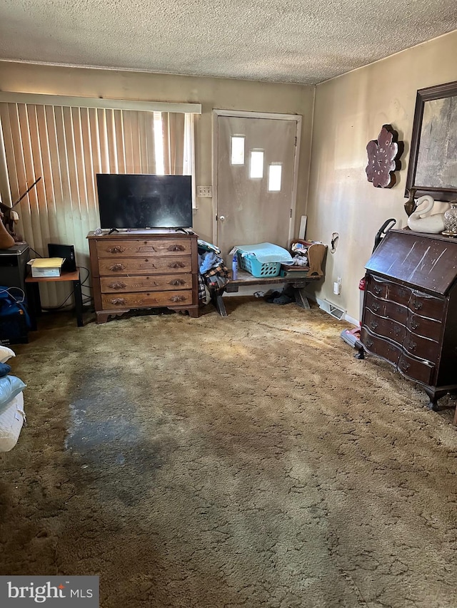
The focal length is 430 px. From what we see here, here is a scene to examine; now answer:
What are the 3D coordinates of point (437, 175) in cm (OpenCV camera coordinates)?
(147, -90, 300)

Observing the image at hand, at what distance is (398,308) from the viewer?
9.40 feet

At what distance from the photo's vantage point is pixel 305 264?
14.8 ft

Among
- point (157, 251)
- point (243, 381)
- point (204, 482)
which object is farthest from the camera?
point (157, 251)

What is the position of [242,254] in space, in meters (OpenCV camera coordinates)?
(0.15, -0.54, 4.60)

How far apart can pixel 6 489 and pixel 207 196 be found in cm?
341

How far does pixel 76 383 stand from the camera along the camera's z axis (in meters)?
2.91

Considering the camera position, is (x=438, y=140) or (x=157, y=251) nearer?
(x=438, y=140)

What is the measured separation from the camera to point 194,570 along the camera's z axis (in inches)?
61.2

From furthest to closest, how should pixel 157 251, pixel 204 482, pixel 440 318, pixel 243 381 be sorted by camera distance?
pixel 157 251 → pixel 243 381 → pixel 440 318 → pixel 204 482

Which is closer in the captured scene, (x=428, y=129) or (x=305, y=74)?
(x=428, y=129)

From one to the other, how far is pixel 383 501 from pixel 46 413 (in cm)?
190

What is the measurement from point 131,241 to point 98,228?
2.11 ft

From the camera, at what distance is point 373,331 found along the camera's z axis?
315 cm

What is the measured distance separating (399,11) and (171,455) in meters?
2.80

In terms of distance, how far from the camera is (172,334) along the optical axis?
3.80 m

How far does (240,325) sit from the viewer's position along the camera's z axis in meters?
4.06

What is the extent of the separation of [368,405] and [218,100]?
10.9 ft

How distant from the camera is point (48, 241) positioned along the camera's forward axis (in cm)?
423

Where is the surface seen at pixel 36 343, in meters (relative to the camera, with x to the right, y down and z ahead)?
(-1.61, 0.33, 3.57)

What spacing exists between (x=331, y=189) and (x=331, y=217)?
29cm

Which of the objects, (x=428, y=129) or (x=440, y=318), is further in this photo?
(x=428, y=129)

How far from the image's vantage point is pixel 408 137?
129 inches
